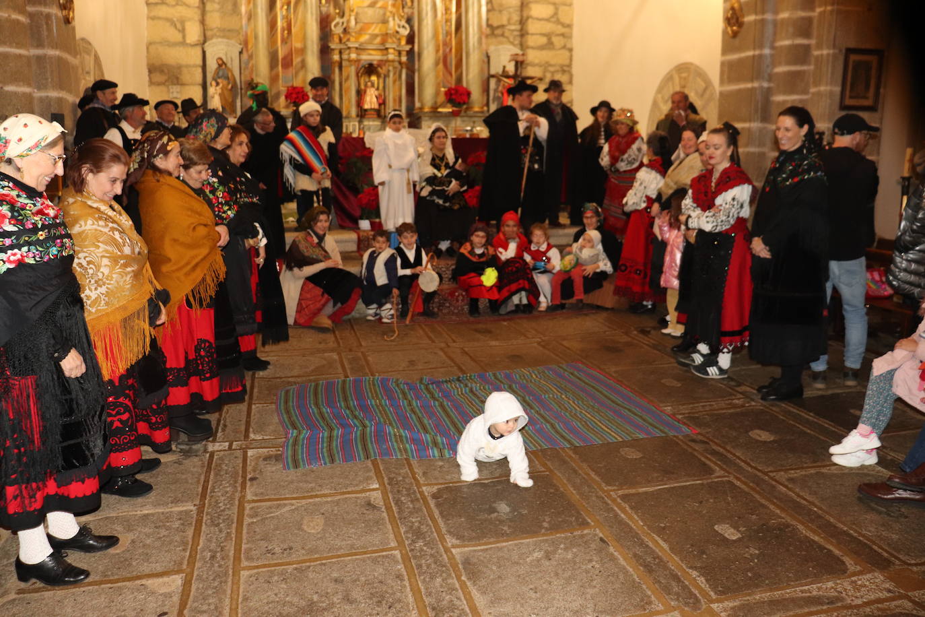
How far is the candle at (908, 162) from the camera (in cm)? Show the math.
Edges: (912, 147), (906, 177)
Real span ≈ 29.6 cm
Span in pixels = √((912 − 906)² + (177 − 147)²) = 31 px
Focal length ≈ 770 px
Distance from the camera = focal length × real span ÷ span in pixels = 770 × 29.6 ÷ 31 = 735.2 cm
